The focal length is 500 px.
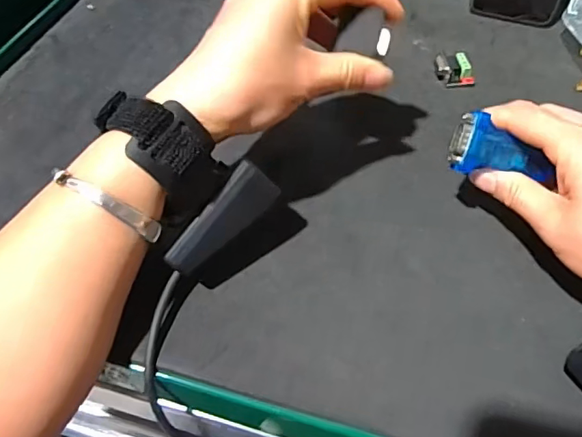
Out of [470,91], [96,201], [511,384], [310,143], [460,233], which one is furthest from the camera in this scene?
[470,91]

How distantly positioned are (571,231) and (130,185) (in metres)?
0.217

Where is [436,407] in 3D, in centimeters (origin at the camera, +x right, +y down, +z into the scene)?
(7.3, 9.4, 25.0)

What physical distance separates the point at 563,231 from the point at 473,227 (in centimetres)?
7.3

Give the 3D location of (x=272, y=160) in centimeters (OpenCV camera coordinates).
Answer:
(-1.3, -4.1, 35.0)

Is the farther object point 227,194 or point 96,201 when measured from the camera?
point 227,194

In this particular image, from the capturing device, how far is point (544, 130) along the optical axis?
0.266 metres

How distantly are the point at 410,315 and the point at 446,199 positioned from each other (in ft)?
0.324

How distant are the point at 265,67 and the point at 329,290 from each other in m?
0.130

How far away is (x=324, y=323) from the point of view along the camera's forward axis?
0.280 metres

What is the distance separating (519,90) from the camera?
41.9 centimetres

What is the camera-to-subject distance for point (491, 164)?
29.6 centimetres

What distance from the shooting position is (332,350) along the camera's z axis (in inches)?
10.63

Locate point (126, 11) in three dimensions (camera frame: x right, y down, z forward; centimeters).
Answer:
(-14.7, -18.4, 44.7)

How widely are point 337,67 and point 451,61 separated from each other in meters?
0.186

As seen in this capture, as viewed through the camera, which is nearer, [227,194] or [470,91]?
[227,194]

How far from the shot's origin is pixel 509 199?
0.290 metres

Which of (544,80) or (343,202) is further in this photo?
(544,80)

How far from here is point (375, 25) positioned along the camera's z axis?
0.931 ft

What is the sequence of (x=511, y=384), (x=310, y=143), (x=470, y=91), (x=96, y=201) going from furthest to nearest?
(x=470, y=91)
(x=310, y=143)
(x=511, y=384)
(x=96, y=201)

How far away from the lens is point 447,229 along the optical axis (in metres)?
0.326

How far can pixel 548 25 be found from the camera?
0.472 metres

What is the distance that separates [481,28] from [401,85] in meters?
0.122
